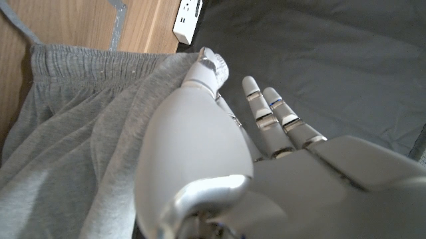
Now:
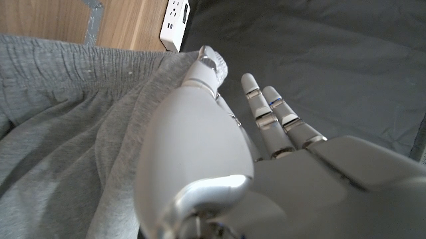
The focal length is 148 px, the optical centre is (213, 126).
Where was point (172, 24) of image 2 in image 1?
[185, 19]
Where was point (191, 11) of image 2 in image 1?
[203, 5]
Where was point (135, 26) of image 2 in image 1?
[152, 22]
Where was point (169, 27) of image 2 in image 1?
[182, 21]
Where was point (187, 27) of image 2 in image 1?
[199, 21]
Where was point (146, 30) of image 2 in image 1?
[161, 25]
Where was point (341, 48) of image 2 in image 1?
[348, 45]
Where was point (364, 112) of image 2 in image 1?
[366, 111]
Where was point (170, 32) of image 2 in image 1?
[182, 26]
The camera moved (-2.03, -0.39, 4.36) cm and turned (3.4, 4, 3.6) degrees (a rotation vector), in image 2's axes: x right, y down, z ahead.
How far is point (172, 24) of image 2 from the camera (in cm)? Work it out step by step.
Same point in image 1: (185, 19)
Lens distortion: small, but non-square pixels can throw off triangulation
Estimated depth: about 42.7 cm
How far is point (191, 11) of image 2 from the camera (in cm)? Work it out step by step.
Same point in image 1: (203, 5)
Lens distortion: small, but non-square pixels can throw off triangulation
Estimated depth: about 48.8 cm
